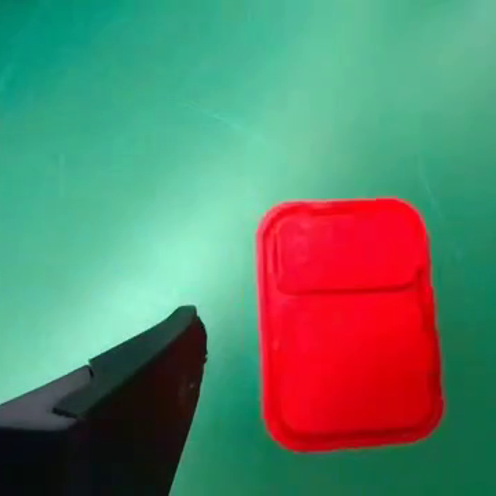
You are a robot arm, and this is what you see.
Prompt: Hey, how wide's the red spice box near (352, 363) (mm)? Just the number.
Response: 46

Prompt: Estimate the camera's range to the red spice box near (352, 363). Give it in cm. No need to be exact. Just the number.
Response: 11

